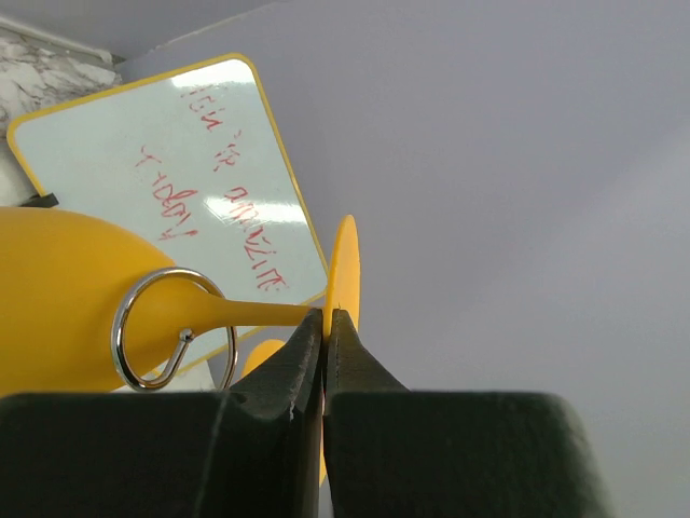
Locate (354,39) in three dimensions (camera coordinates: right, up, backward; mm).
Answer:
(8, 320, -598)

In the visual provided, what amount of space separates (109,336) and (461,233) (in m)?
0.54

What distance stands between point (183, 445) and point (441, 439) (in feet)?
0.06

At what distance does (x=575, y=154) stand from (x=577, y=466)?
0.62 metres

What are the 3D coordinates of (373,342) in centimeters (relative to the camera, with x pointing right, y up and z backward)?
(4.1, -12.7, -68.9)

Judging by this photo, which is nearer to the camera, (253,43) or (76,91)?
(76,91)

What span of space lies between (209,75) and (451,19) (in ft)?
1.07

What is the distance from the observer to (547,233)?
586 mm

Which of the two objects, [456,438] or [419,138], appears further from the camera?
[419,138]

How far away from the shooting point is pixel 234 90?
517 millimetres

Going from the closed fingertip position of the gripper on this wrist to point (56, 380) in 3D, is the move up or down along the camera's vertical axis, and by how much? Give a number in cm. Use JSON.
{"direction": "down", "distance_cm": 2.1}

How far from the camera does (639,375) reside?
59.4 cm

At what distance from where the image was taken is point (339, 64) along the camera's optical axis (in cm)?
61.1

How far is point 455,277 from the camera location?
24.90 inches

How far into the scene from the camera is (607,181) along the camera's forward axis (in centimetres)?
55.2

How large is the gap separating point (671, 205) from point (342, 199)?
0.44 meters

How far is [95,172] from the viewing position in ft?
1.54

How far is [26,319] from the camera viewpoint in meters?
0.13

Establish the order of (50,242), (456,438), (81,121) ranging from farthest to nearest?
1. (81,121)
2. (50,242)
3. (456,438)

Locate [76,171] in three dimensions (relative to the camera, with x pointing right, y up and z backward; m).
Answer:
(-0.301, 0.103, -0.462)

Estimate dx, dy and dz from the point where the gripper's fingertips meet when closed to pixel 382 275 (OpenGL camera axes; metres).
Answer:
(0.059, 0.001, -0.513)

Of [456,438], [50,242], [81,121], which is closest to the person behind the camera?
[456,438]

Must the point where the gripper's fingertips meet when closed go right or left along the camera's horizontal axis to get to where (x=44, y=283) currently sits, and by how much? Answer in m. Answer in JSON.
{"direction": "left", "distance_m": 0.092}

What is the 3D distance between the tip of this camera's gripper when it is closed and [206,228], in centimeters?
43.6

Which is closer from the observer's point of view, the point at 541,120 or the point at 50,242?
the point at 50,242

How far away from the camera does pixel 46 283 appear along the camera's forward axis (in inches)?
5.37

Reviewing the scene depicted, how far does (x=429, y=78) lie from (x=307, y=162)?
0.704ft
